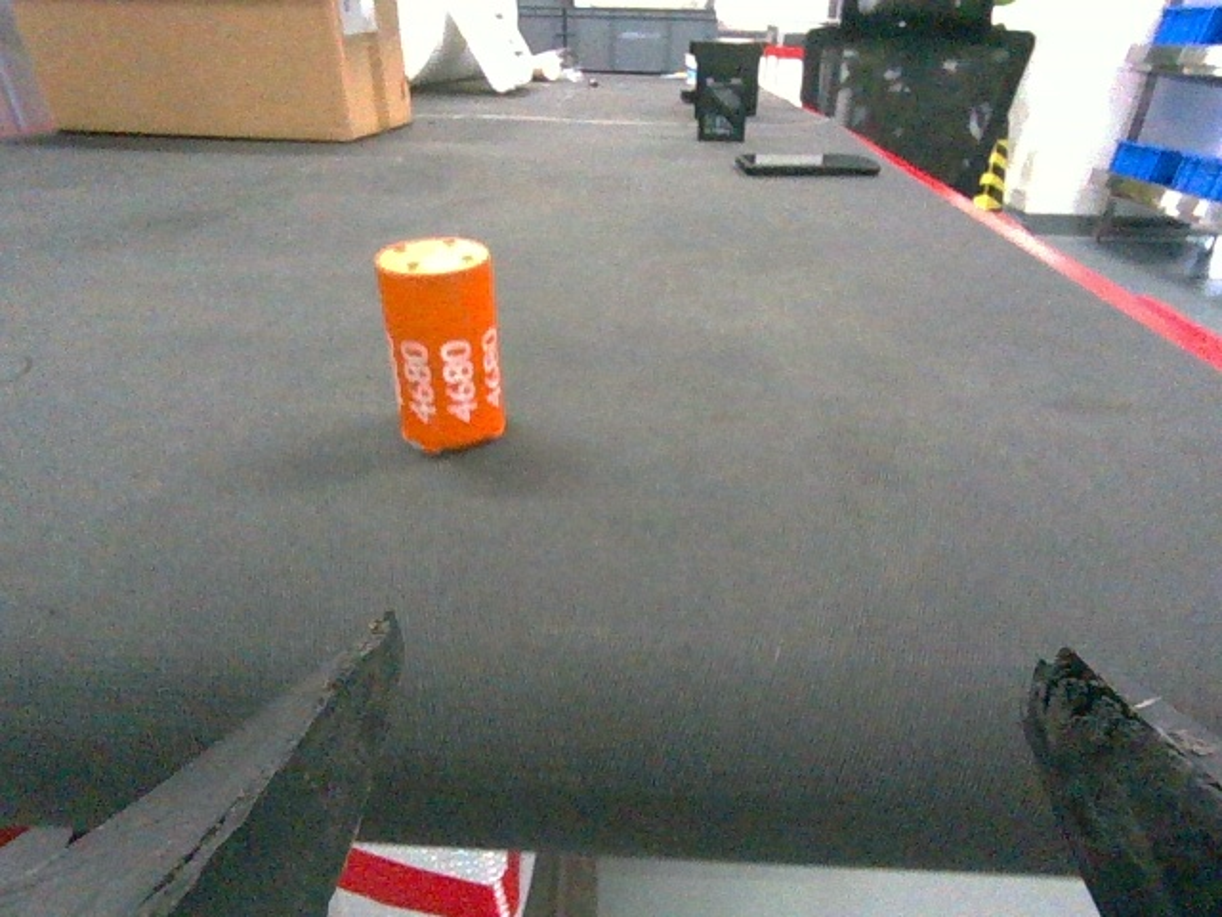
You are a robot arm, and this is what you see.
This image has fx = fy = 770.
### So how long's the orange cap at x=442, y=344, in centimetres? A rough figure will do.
9 cm

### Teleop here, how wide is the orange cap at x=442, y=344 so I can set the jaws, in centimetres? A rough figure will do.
4 cm

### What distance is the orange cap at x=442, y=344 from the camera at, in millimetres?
303 mm

